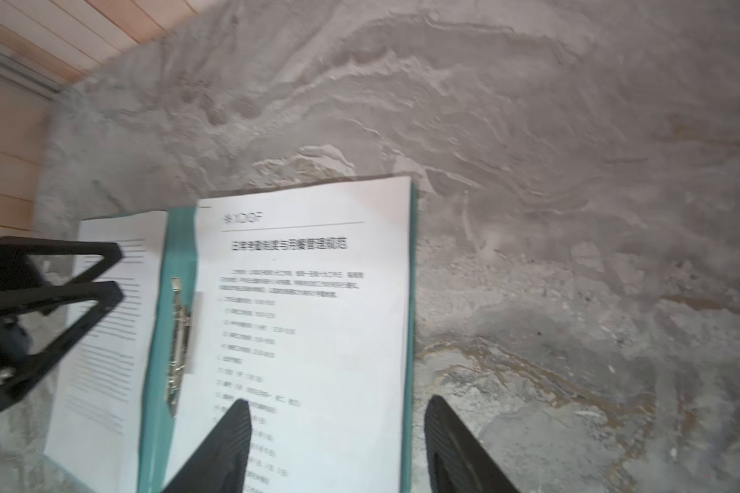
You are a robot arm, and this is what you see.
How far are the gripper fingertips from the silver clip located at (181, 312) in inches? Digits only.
9.9
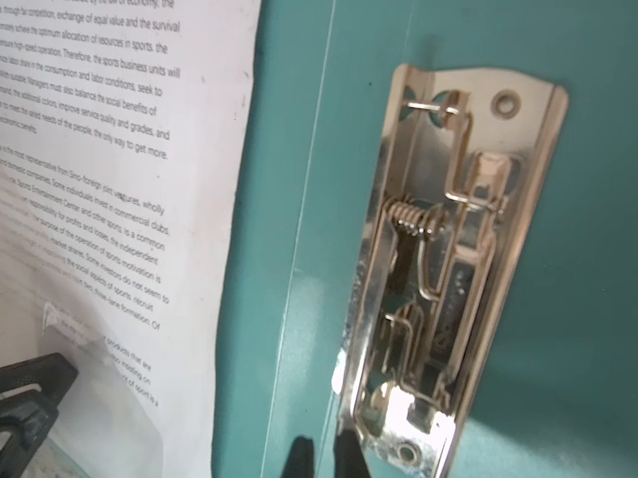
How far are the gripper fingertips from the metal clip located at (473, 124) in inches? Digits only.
3.1
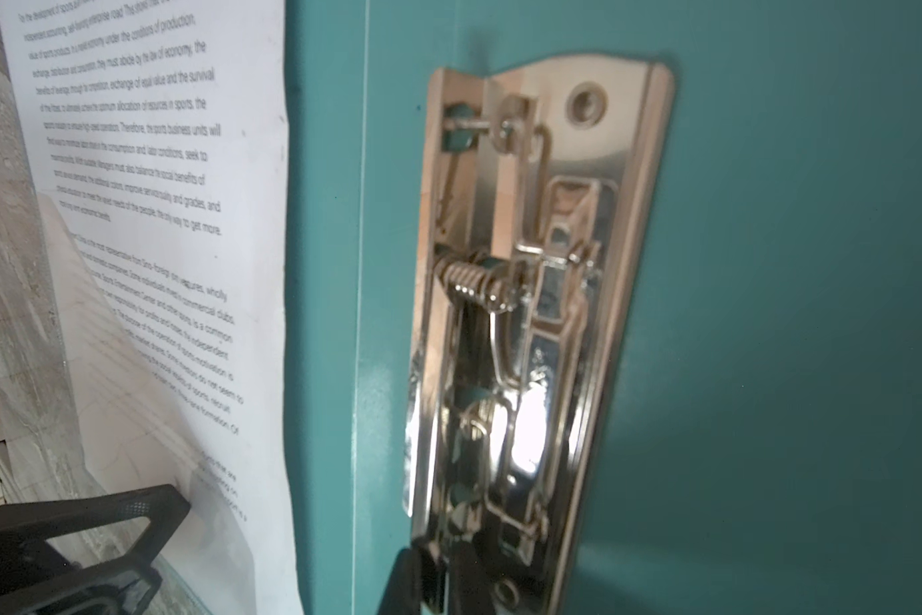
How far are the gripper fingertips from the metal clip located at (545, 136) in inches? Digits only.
3.3
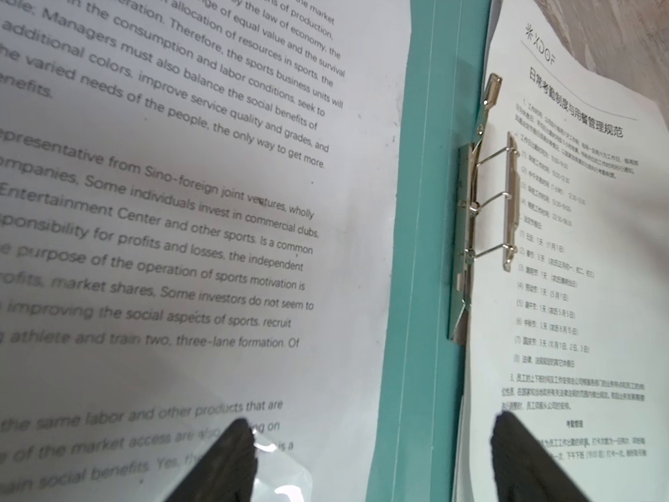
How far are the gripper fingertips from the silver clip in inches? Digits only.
5.6
